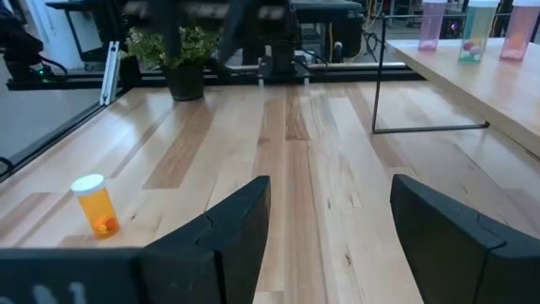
The picture puts the orange medicine bottle at pixel (88,188) at a depth of 27.4 centimeters.
The longest visible dimension of the orange medicine bottle at pixel (88,188) is 6.7 centimeters.
